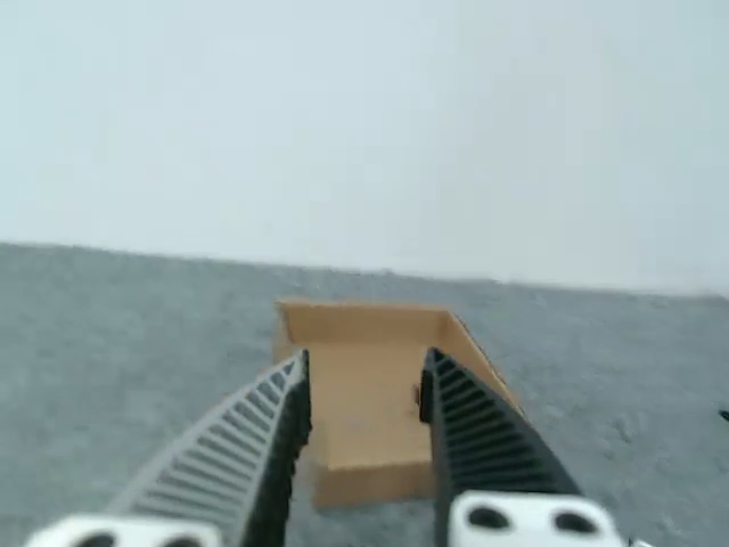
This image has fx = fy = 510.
line length the white wall at column 365, row 114 to point column 278, row 277 = 0.171 m.
line length point column 410, row 220 to point column 34, row 508 = 0.414 m.
line length point column 695, row 64 to point column 180, row 296 = 0.546 m.
line length point column 122, row 400 to point column 119, row 86 = 0.250 m.
more distant: point column 34, row 508 or the white wall at column 365, row 114 = The white wall at column 365, row 114.
point column 278, row 277 distance from lens = 0.455 m.
